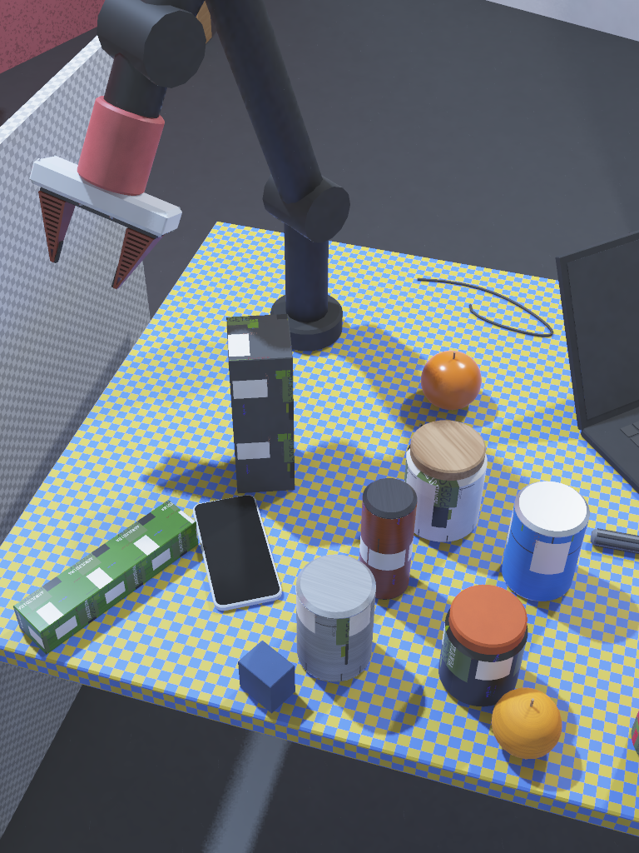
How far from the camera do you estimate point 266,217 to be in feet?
9.565

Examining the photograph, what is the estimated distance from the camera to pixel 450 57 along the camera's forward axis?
364.1 centimetres

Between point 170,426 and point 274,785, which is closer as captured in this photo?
point 170,426

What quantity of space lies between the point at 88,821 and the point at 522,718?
974 millimetres

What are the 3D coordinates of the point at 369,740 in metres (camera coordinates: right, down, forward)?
(0.046, 0.291, 0.988)

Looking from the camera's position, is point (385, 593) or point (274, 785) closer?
point (385, 593)

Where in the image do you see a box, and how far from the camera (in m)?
(106,576), 1.077 m

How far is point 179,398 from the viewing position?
4.355 feet

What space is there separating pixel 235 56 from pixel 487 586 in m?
0.586

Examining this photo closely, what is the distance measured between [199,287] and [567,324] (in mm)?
530

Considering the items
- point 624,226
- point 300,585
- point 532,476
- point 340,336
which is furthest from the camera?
point 624,226

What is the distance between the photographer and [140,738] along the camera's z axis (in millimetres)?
1774

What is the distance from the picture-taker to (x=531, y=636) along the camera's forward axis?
107.4cm

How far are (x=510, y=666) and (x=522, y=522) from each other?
0.476 ft

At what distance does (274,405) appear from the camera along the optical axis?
1.123m

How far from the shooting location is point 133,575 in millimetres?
1095

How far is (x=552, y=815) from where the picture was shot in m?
1.682

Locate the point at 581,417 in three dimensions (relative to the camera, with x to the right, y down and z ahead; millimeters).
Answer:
(312, -10, 1270)
